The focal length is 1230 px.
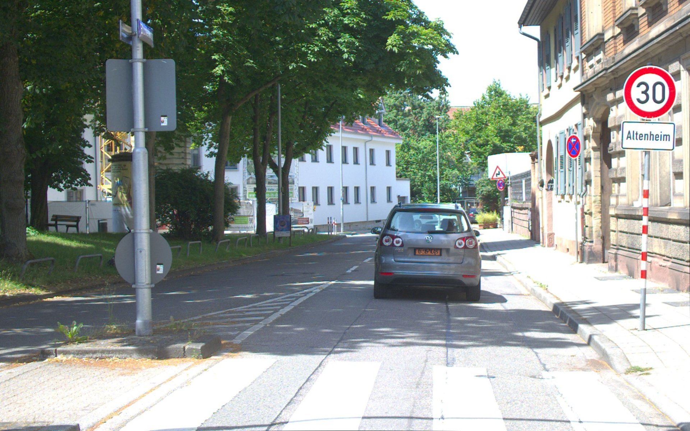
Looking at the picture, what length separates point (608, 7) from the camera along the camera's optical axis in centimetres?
2787

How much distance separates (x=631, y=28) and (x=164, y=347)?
15.1 m

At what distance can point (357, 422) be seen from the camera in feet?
28.5

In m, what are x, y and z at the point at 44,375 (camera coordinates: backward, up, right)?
(-11.02, -1.47, -2.67)

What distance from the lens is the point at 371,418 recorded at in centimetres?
892

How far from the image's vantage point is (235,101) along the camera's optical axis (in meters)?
45.0

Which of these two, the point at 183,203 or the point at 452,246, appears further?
the point at 183,203

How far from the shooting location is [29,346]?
540 inches

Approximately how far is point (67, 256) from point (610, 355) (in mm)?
19430

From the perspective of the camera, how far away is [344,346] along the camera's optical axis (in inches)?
534

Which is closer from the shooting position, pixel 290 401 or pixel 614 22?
pixel 290 401

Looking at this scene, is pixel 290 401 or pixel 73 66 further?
pixel 73 66

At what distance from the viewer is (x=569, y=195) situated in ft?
126

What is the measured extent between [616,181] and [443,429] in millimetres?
21798

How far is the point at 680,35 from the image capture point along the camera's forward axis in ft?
63.6

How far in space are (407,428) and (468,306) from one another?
10875 millimetres

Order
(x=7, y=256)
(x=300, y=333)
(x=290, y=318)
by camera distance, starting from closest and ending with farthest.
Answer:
(x=300, y=333), (x=290, y=318), (x=7, y=256)

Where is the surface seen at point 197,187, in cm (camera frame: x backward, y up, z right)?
(-4603, 89, -545)

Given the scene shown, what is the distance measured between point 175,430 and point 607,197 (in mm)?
22584

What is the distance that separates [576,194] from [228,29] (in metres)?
13.2

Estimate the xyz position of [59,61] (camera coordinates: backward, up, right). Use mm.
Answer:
(-27621, 3330, -6355)

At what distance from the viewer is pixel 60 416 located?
8.88 meters

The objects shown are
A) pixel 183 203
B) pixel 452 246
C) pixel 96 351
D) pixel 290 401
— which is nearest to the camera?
pixel 290 401
